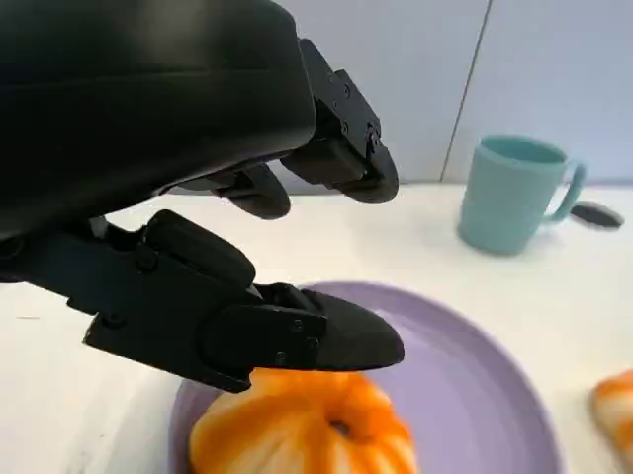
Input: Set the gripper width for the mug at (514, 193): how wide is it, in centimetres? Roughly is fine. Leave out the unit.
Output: 10
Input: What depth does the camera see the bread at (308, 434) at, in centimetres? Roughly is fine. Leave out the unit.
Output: 17
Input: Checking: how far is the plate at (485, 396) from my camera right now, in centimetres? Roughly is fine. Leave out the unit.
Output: 23
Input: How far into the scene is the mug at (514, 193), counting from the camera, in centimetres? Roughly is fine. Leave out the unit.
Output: 32
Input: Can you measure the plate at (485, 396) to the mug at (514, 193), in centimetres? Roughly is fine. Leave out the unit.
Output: 17
